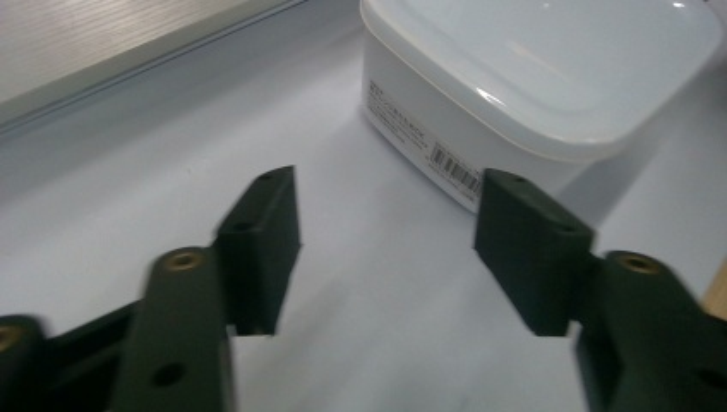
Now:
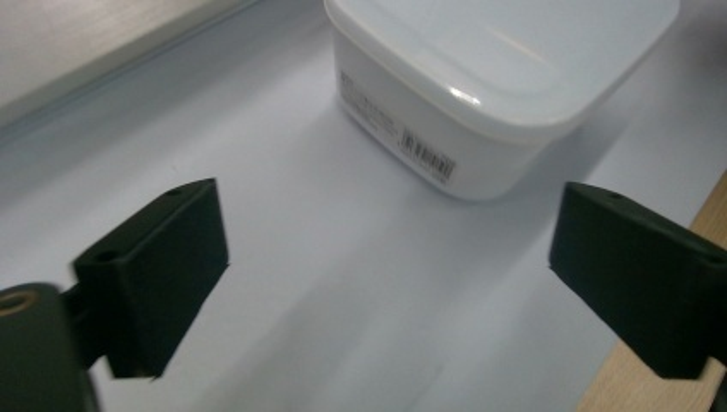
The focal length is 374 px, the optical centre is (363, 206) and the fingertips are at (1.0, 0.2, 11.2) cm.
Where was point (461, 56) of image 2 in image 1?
[500, 67]
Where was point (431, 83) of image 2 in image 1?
[470, 92]
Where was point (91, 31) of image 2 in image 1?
[112, 28]
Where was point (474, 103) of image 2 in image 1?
[516, 116]
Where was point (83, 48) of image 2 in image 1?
[102, 45]
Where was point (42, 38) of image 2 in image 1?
[61, 32]
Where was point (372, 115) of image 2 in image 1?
[401, 128]
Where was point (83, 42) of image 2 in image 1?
[103, 38]
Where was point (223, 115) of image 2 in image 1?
[244, 120]
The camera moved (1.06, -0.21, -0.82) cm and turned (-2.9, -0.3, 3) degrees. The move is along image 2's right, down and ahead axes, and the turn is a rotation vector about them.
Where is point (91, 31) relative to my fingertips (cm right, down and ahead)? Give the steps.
In image 1: (112, 28)
Lens distortion: small
With the camera's turn undone = (112, 28) rotated by (2.9, 0.3, -3) degrees = (99, 19)
Disparity in y = 19 - 31 = -12 px
Pixels from centre = 19 - 206 = -187 px
Depth = (focal length * move down - pixels from centre * move ahead) / disparity = (374 * (-0.21) - (-187) * (-0.82)) / (-12) = (-78.54 - 153.34) / (-12) = -231.88 / (-12) = 19.3 cm
Right of the camera ~ -14.2 cm
Down from the camera ~ -9.1 cm
From the fingertips = (right, down, depth) - fingertips = (-14.2, -9.1, 19.3) - (1.0, 0.2, 11.2) = (-15.2, -9.3, 8.1) cm
Between the fingers? no
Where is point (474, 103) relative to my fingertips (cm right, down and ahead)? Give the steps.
In image 1: (516, 116)
Lens distortion: small
With the camera's turn undone = (516, 116) rotated by (2.9, 0.3, -3) degrees = (515, 87)
Disparity in x = 515 - 474 = 41 px
Pixels from centre = 515 - 363 = 152 px
Depth = (focal length * move right - pixels from centre * move ahead) / disparity = (374 * 1.06 - 152 * (-0.82)) / 41 = (396.44 - (-124.64)) / 41 = 521.08 / 41 = 12.7 cm
Right of the camera = (x - centre x) * depth / focal length = (474 - 363) * 12.7 / 374 = 3.8 cm
Down from the camera = (y - centre y) * depth / focal length = (103 - 206) * 12.7 / 374 = -3.5 cm
From the fingertips = (right, down, depth) - fingertips = (3.8, -3.5, 12.7) - (1.0, 0.2, 11.2) = (2.8, -3.7, 1.5) cm
Between the fingers? no
